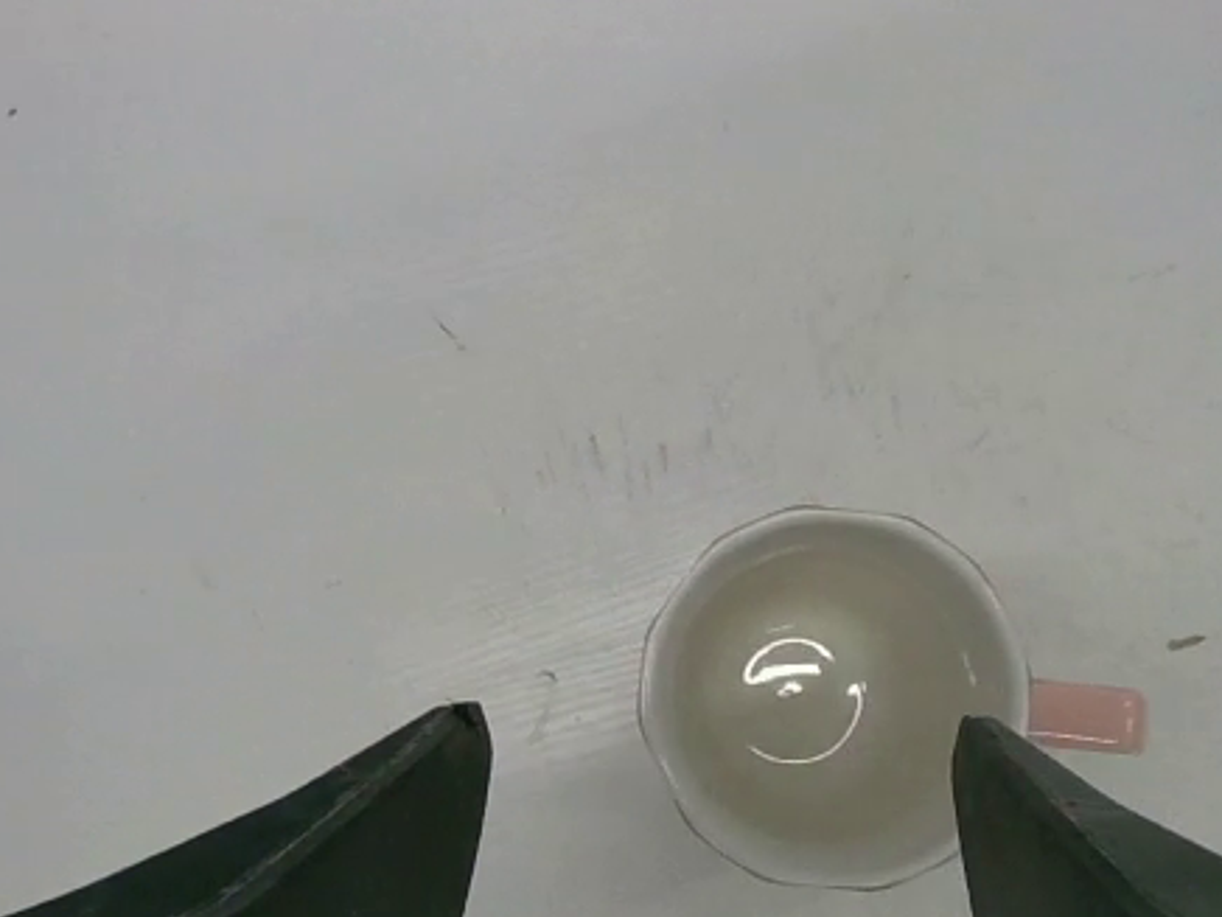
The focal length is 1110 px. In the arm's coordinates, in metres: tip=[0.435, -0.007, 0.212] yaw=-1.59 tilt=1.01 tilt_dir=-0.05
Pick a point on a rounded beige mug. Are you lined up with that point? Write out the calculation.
Rounded beige mug: at (828, 640)
Going straight down, the gripper lands at: (714, 744)
Error right in the image ≈ 0.035 m
Error up in the image ≈ 0.033 m
Image right, in the arm's axes = (cos(yaw), sin(yaw)) = (cos(-1.59), sin(-1.59)) = (-0.019, -1.000)
Image up, in the arm's axes = (-sin(yaw), cos(yaw)) = (1.000, -0.019)
Move = error right × image right + error up × image up = 0.035 × (-0.019, -1.000) + 0.033 × (1.000, -0.019) = (0.032, -0.036) m
Goal = tip + move = (0.435, -0.007) + (0.032, -0.036) = (0.467, -0.043) m
Distance to move = √(0.032² + (-0.036)²) = 0.048 m
Lined up (within 0.02 m)? 0.048 ≥ 0.02, so no
